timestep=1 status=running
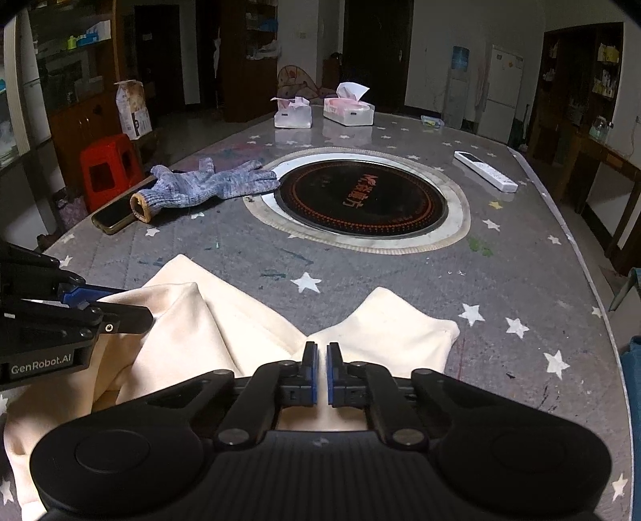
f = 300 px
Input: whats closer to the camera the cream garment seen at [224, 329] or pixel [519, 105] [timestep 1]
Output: cream garment seen at [224, 329]
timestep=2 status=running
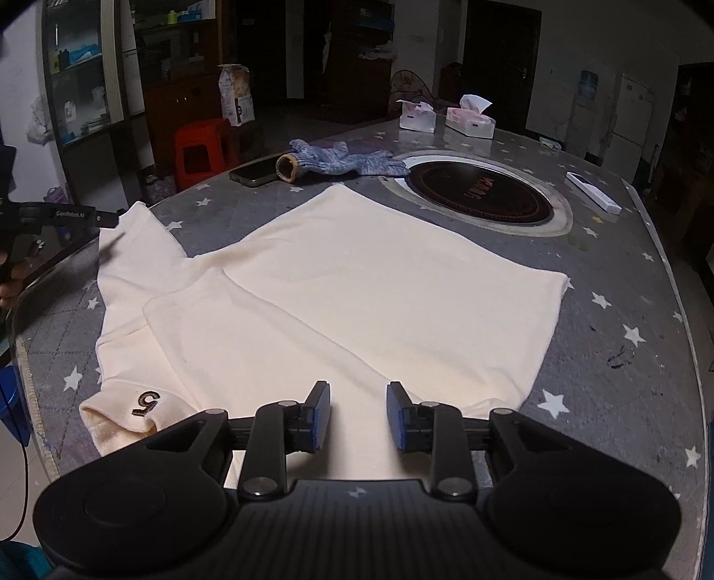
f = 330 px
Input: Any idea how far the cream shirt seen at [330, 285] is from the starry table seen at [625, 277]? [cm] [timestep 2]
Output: 35.5
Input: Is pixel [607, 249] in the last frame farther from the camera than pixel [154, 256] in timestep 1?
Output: Yes
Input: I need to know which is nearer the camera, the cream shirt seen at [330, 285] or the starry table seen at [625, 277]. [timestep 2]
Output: cream shirt
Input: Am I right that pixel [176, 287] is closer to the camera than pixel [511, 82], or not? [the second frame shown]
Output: Yes
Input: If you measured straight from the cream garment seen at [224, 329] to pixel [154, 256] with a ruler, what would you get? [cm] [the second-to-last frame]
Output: 14.9
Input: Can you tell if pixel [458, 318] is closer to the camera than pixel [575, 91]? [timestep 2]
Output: Yes
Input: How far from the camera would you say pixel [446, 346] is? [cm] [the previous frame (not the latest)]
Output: 18.5
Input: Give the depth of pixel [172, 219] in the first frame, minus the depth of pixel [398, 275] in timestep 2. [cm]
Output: 5.0
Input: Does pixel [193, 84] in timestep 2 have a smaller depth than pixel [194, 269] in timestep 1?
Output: No
